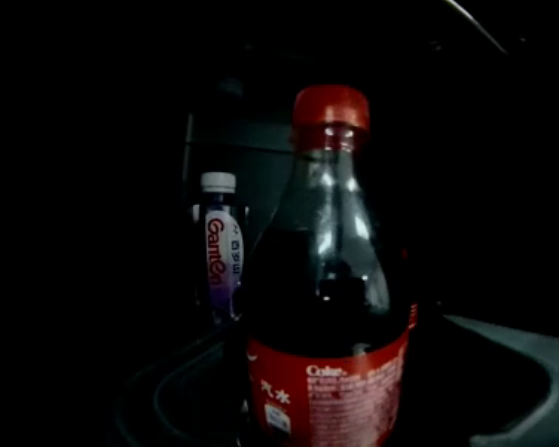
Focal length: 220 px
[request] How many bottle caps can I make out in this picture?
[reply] Two
[request] I'd like the distance from the camera to the spot at pixel (351, 138). Give it in centimetres.
[reply] About 7.0 cm.
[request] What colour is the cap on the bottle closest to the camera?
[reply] The cap on the closest bottle is red.
[request] Which would the camera see as farther away: the small white-capped bottle at (220, 247) or the soda bottle at (321, 330)?
[reply] The small white-capped bottle.
[request] Work out whether the spot at pixel (321, 358) or the spot at pixel (271, 134) is the more distant one.
[reply] The spot at pixel (271, 134).
[request] what depth is the spot at pixel (277, 192) at
Give it in centimetres.
[reply] About 26.0 cm.
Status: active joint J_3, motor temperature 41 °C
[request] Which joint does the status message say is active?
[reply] J_3
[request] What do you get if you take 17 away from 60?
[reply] 43
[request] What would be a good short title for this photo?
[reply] Drinks in the Dark
